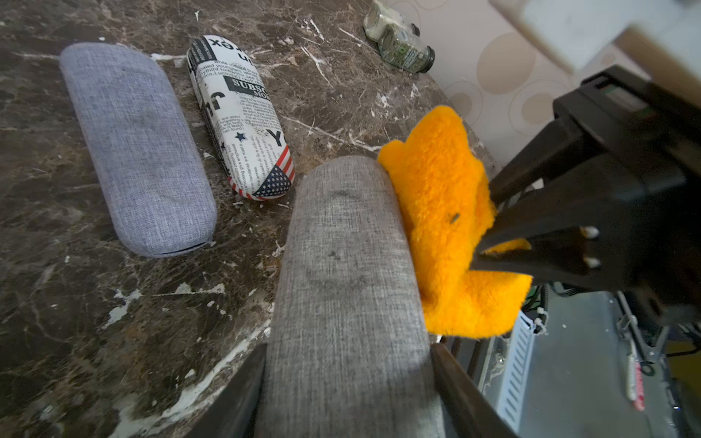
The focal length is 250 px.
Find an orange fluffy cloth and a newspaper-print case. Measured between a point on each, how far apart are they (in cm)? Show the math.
Orange fluffy cloth: at (444, 212), depth ≈ 11.0 cm
Newspaper-print case: at (243, 117), depth ≈ 21.1 cm
Offset across the image ≈ 15.4 cm
Depth offset = 21.1 - 11.0 = 10.1 cm
Total distance = √(offset across the image² + depth offset²) = √(15.4² + 10.1²) = 18.4 cm
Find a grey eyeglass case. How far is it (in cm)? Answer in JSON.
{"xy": [342, 265], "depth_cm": 10.2}
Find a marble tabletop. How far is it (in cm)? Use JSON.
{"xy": [75, 303], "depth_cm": 14.8}
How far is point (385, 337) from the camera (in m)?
0.083
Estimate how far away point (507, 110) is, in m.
0.539
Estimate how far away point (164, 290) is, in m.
0.171
